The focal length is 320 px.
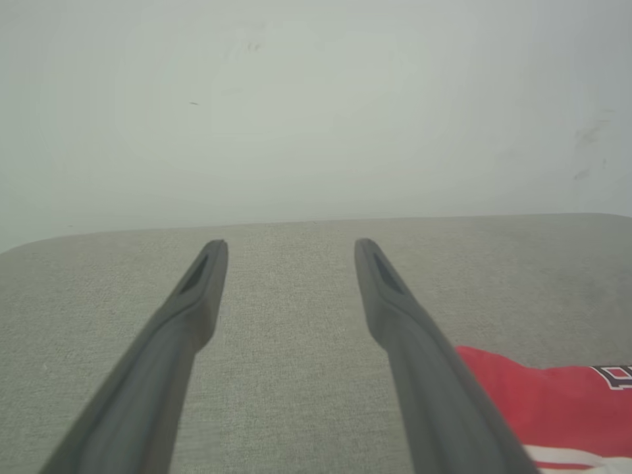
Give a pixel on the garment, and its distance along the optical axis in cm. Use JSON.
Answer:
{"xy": [574, 395], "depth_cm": 22.2}

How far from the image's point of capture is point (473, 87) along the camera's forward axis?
2.045 ft

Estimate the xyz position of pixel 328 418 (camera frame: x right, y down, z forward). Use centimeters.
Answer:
(0.9, 12.8, 23.1)

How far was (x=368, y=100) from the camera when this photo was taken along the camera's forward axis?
60.2 centimetres

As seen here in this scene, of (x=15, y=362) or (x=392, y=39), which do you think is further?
(x=392, y=39)

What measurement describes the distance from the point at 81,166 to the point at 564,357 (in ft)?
2.482

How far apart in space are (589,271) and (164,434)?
19.77 inches

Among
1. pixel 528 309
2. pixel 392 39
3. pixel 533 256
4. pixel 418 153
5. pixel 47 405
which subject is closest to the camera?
pixel 47 405

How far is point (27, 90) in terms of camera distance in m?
0.503

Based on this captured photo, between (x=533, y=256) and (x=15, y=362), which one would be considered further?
(x=533, y=256)

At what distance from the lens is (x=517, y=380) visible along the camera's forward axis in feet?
0.767

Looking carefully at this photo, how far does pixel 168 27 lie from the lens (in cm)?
49.6

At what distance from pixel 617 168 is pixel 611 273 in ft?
1.805

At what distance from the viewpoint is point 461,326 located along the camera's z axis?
31.1 cm

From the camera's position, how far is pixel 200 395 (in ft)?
0.785

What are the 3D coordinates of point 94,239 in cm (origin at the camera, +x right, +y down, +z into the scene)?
(-32.4, 0.3, 45.5)

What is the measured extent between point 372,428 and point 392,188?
0.540m

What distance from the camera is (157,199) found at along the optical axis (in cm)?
62.7
